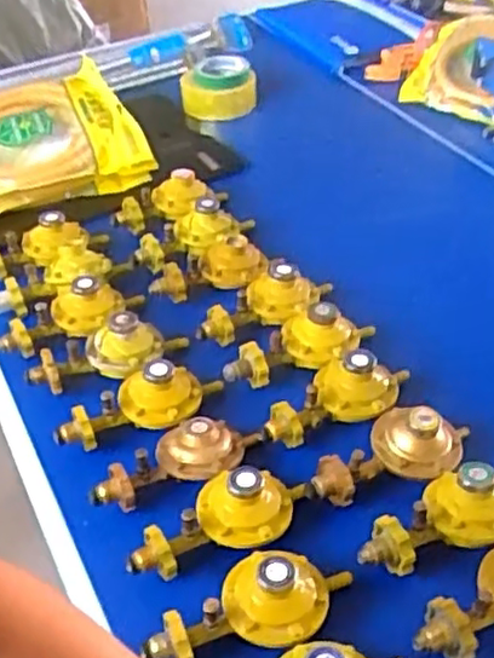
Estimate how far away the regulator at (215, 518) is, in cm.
68.0
